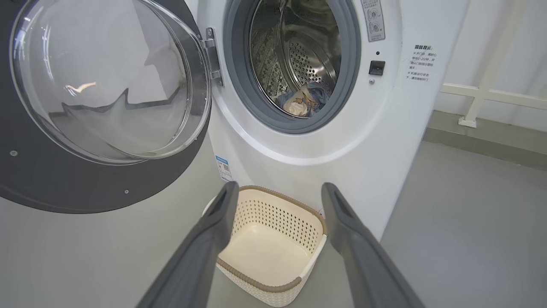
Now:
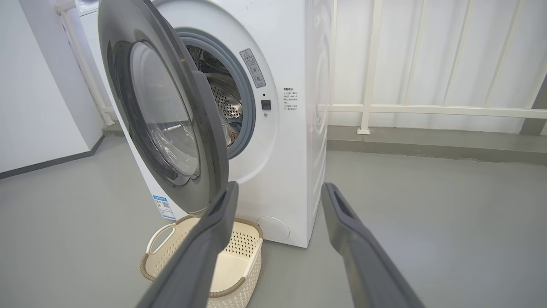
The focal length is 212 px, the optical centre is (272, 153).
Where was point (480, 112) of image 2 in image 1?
out of view
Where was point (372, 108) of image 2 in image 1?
[489, 95]
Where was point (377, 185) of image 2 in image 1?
[475, 196]
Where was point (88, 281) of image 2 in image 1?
[150, 223]
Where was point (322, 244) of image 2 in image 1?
[394, 252]
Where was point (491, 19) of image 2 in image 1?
out of view
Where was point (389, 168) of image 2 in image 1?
[496, 177]
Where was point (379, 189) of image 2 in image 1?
[478, 201]
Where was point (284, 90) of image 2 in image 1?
[416, 48]
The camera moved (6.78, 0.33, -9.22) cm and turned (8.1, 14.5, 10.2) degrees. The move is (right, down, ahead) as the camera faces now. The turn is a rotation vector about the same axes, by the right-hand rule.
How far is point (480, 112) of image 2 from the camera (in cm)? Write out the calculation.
Same point in image 1: out of view, so can't triangulate
Depth: about 100.9 cm
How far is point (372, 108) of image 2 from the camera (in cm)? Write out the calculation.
Same point in image 1: (489, 95)
Lens distortion: too large to triangulate
Depth: about 114.0 cm
